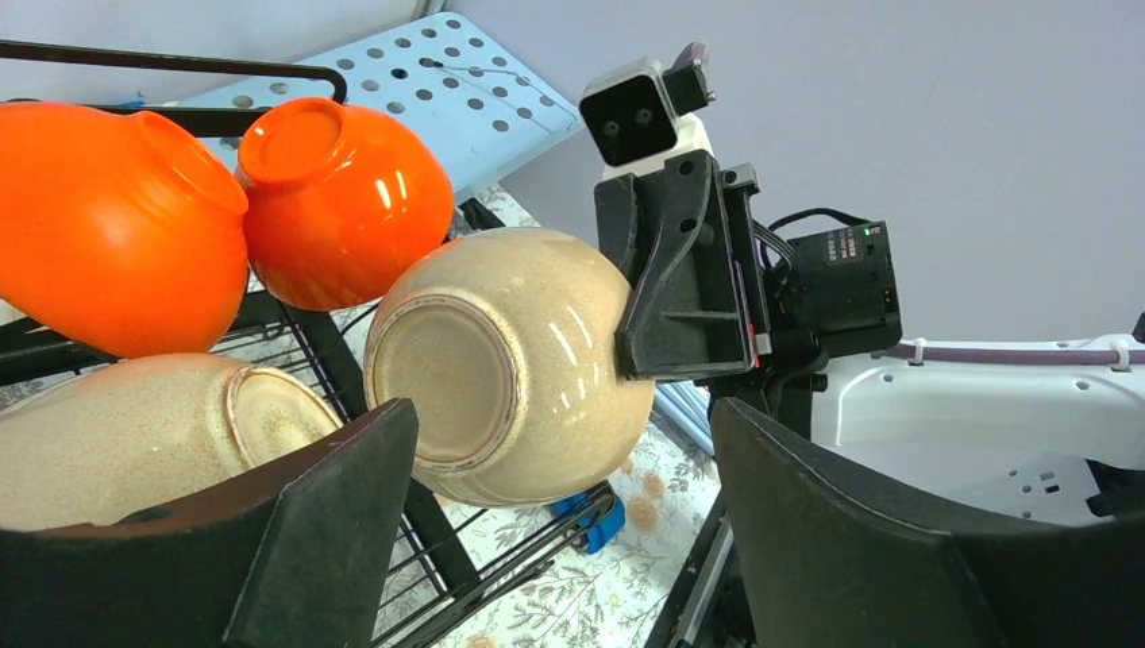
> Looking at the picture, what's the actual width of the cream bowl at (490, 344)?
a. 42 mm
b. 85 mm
b
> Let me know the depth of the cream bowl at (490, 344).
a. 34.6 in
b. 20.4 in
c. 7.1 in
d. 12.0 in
c
